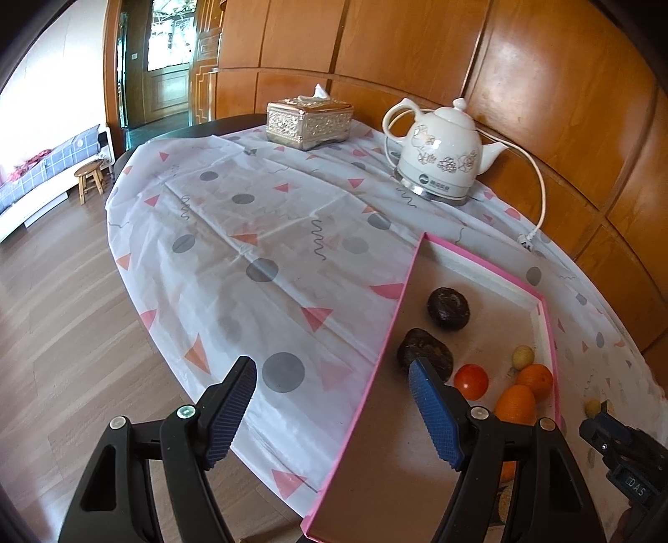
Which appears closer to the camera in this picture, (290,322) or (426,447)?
(426,447)

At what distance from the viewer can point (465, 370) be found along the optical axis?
0.560 ft

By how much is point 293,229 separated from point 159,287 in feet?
0.52

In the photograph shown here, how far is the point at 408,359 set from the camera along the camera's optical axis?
6.45 inches

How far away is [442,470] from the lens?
0.14 meters

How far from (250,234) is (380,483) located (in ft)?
0.83

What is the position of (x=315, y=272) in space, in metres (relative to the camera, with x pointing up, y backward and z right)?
(0.017, -0.240, -0.015)

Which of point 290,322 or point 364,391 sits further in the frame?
point 290,322

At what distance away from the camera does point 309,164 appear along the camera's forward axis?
0.40 m

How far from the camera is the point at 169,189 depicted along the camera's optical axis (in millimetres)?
301

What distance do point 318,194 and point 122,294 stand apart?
33.51 inches

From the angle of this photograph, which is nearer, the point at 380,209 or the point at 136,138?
the point at 380,209

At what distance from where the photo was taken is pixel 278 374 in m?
0.17

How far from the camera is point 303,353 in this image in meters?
0.18

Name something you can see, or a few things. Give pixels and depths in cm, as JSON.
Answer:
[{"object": "tabletop", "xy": [234, 233], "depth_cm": 25.7}, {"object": "pink-rimmed tray", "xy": [392, 326], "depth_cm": 17.6}]

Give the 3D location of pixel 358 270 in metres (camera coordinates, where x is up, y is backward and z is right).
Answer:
(0.020, -0.252, 0.025)

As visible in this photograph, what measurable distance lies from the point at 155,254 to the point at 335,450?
25.5 centimetres

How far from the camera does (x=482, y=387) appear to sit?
0.527ft
